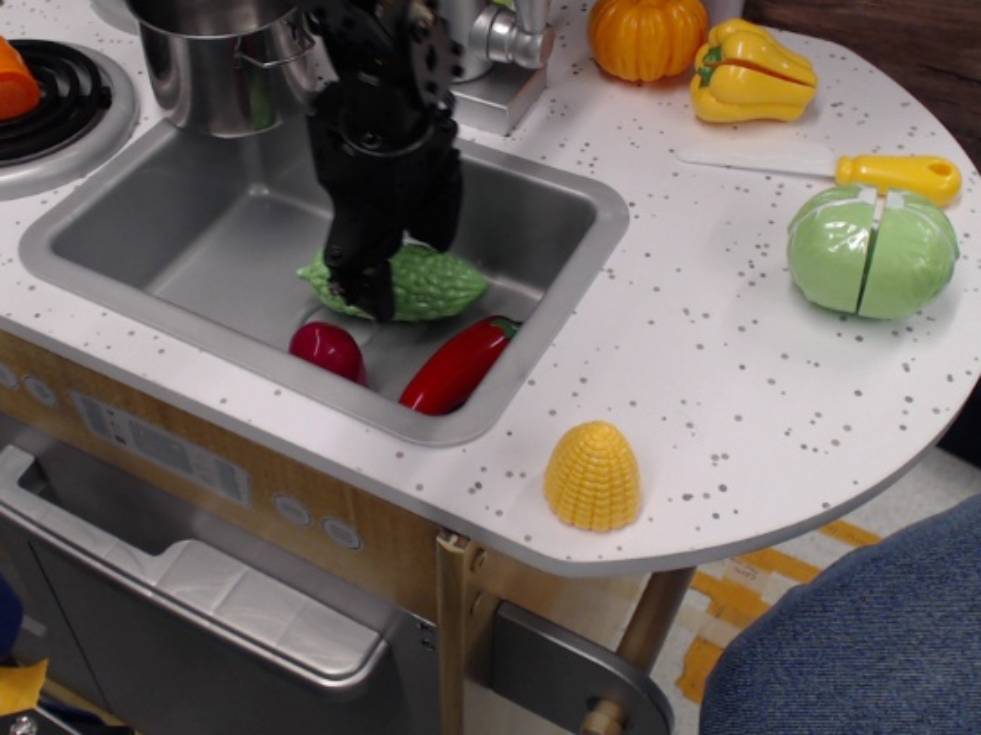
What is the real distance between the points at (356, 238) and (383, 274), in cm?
2.3
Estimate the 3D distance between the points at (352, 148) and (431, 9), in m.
0.075
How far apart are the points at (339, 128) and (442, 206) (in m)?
0.092
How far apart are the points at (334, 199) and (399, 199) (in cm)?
3.4
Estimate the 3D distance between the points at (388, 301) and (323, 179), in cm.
6.6
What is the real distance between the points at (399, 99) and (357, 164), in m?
0.051
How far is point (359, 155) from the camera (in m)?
0.464
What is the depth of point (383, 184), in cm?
48.1
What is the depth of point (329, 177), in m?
0.503
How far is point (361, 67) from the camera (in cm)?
43.9
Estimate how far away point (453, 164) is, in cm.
53.2
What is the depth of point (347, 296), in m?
0.503
